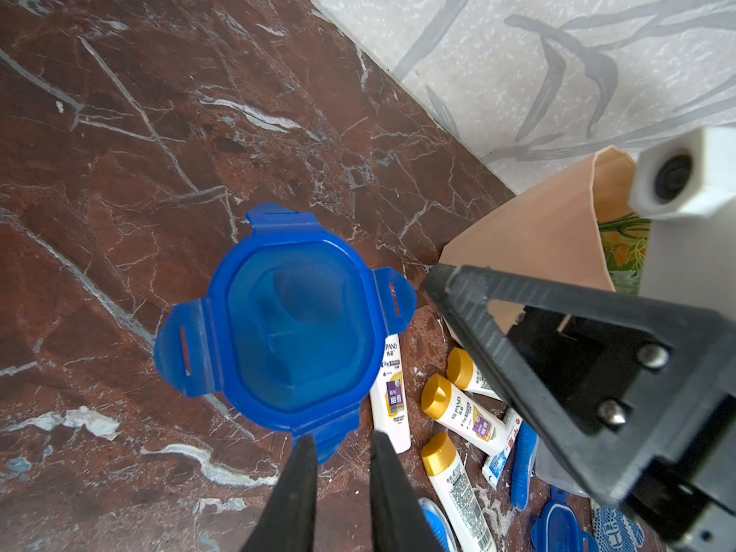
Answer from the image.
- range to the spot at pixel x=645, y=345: 0.110 metres
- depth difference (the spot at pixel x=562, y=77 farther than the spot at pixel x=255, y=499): 0.204 metres
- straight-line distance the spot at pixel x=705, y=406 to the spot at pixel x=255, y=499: 0.263 metres
